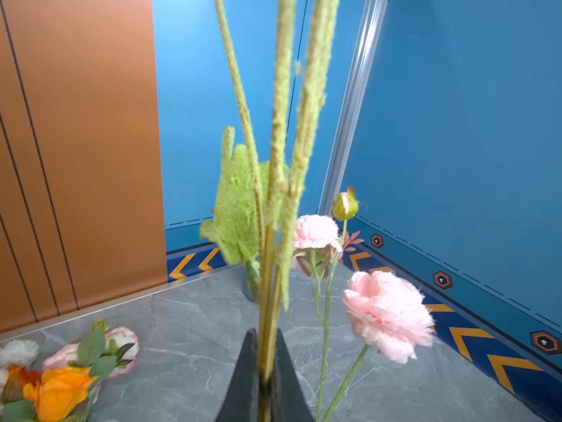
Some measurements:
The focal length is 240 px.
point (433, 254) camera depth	68 cm
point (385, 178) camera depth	76 cm
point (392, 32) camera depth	68 cm
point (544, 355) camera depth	54 cm
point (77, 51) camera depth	37 cm
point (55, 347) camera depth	43 cm
